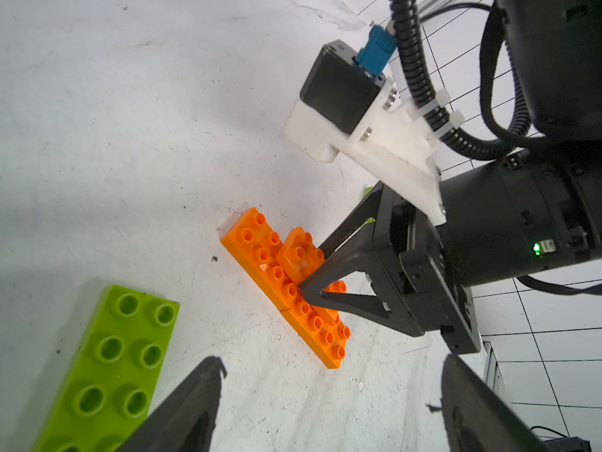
If the arm must grab whichever item is horizontally nearer the right edge of the image, which does it take, the lime-green studded plastic brick @ column 106, row 390 or the orange brick @ column 250, row 241? the orange brick
An instruction says 'move ___ from the lime-green studded plastic brick @ column 106, row 390 to reach the orange brick @ column 250, row 241' in the camera's view. Which word would make it wrong, left or right? left
In a coordinate system for this image where y increases upward, would the lime-green studded plastic brick @ column 106, row 390 get a higher y value than the orange brick @ column 250, row 241? no
Which of the lime-green studded plastic brick @ column 106, row 390 or the orange brick @ column 250, row 241 would a wiper moving downward from the image's top border reach sooner? the orange brick
